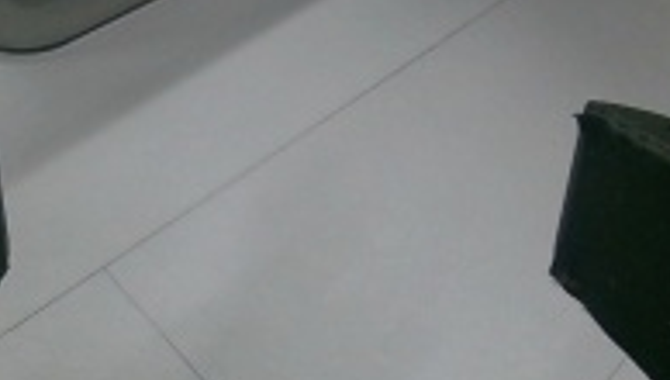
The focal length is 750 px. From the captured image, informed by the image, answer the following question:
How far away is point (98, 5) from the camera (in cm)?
19.9

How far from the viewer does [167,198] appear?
0.178 meters

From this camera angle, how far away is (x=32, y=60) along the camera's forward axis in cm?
19.3

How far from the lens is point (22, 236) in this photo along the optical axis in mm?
163

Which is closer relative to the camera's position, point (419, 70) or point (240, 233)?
point (240, 233)

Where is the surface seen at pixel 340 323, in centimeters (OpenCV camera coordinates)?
(0.1, 3.0, 17.0)

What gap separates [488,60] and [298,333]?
11.2 cm

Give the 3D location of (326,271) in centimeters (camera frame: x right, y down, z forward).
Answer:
(-0.3, 1.9, 17.7)

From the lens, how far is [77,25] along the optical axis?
0.651 ft

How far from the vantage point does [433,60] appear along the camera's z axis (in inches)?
9.01

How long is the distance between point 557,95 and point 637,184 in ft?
0.467

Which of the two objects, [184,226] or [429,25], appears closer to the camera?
[184,226]

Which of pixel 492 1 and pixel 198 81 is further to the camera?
pixel 492 1

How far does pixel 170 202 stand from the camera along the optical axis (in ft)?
0.583

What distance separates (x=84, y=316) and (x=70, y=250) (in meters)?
0.017

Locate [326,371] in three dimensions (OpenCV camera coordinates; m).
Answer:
(-0.002, 0.039, 0.163)

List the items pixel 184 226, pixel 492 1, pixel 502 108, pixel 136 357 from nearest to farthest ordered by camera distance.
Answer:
pixel 136 357, pixel 184 226, pixel 502 108, pixel 492 1

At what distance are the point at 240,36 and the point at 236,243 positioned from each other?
0.229 feet

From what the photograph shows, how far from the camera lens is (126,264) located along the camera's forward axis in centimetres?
16.5

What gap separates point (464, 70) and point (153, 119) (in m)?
0.094

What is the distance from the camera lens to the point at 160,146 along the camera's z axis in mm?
186

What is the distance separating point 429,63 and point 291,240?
78 mm

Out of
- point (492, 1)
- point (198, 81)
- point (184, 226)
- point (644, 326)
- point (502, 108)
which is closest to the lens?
point (644, 326)
